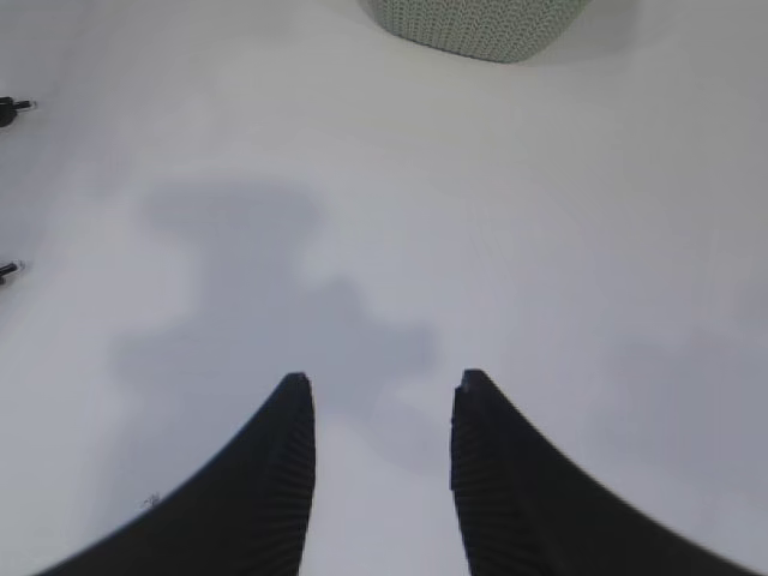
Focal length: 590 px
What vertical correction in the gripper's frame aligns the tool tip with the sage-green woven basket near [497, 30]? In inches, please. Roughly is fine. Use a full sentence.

For the arm to point straight at the sage-green woven basket near [497, 30], its up/down shift in gripper coordinates is 2 inches up.

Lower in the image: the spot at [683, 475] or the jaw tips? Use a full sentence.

The spot at [683, 475] is lower in the image.

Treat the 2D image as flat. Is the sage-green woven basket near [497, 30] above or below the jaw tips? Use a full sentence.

The sage-green woven basket near [497, 30] appears above the jaw tips in the 2D image.

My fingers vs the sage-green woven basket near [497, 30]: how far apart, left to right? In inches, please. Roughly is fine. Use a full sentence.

The lateral offset of the sage-green woven basket near [497, 30] from the gripper fingertips is 3 inches right.

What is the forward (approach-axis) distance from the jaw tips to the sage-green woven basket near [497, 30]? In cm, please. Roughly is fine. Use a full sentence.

The sage-green woven basket near [497, 30] lies ahead of the gripper tips, along the gripper axis, by 28 centimeters.

